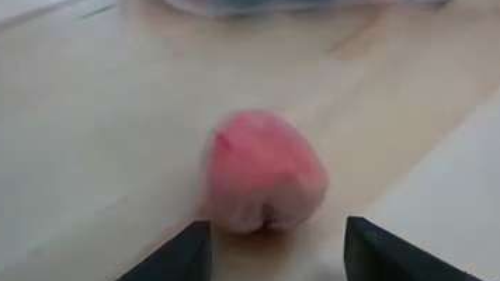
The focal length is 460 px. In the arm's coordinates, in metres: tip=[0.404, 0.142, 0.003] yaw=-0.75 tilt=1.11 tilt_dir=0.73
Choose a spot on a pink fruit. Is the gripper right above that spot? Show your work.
Pink fruit: pixel (264, 172)
Going straight down, the gripper lands at: (275, 240)
Offset right in the image ≈ -0.006 m
Offset up in the image ≈ 0.007 m
Image right, in the arm's axes = (cos(yaw), sin(yaw)) = (cos(-0.75), sin(-0.75)) = (0.732, -0.682)
Image up, in the arm's axes = (-sin(yaw), cos(yaw)) = (0.682, 0.732)
Move = offset right × image right + offset up × image up = -0.006 × (0.732, -0.682) + 0.007 × (0.682, 0.732) = (0.000, 0.009) m
Goal = tip + move = (0.404, 0.142) + (0.000, 0.009) = (0.404, 0.151) m
Length of the move = √(0.000² + 0.009²) = 0.009 m
Lined up (within 0.02 m)? 0.009 < 0.02, so yes
